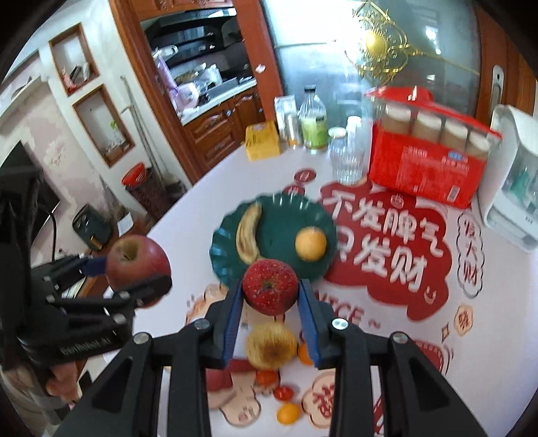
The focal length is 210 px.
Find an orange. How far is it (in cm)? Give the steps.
Pixel: (311, 244)
Opposite edges: (311, 227), (311, 262)
Span in pixels = 262 - 227 = 35 px
Real span ~ 5.9 cm
Distance = focal length * real span / span in pixels = 210 * 5.9 / 35 = 35.4 cm
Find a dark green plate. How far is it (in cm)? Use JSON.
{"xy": [279, 222], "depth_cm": 42.3}
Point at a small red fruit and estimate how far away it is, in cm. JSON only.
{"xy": [271, 286], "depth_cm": 10.6}
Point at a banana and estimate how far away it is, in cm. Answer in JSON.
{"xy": [249, 234], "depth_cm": 38.2}
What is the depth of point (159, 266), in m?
0.149
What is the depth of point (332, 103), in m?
0.514
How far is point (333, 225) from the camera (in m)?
0.369
